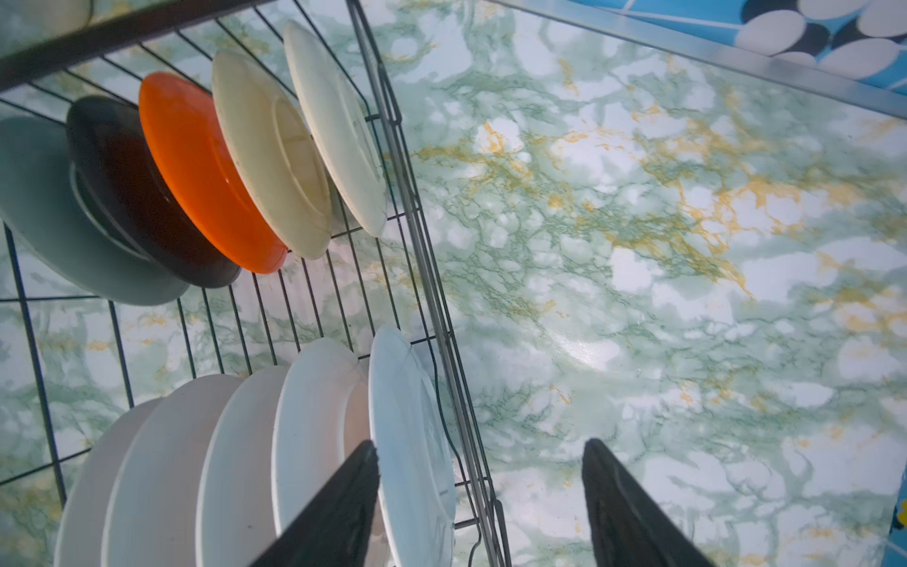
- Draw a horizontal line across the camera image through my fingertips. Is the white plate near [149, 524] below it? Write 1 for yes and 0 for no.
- 1
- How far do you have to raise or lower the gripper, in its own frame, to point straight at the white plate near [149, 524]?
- 9.7 cm down
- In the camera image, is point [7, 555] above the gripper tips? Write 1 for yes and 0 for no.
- 0
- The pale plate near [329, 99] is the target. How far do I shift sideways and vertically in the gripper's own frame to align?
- 9.7 cm left, 9.2 cm up
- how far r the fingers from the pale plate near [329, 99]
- 22.0 cm
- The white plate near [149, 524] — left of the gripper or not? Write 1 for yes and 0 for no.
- 1
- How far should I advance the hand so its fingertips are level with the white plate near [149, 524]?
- 3.5 cm
